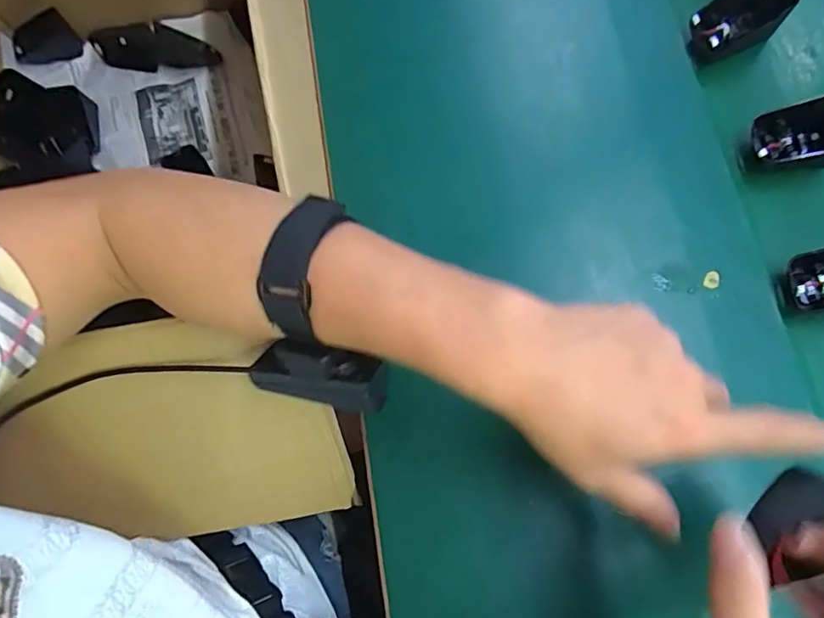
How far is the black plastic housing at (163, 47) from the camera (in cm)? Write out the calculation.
Edges: (99, 56), (216, 49)
Physical span ≈ 13.9 cm
Span in pixels = √((216 − 99)² + (56 − 49)²) = 117 px
Focal length ≈ 510 px
Distance = focal length × physical span / span in pixels = 510 × 13.9 / 117 = 60.6 cm
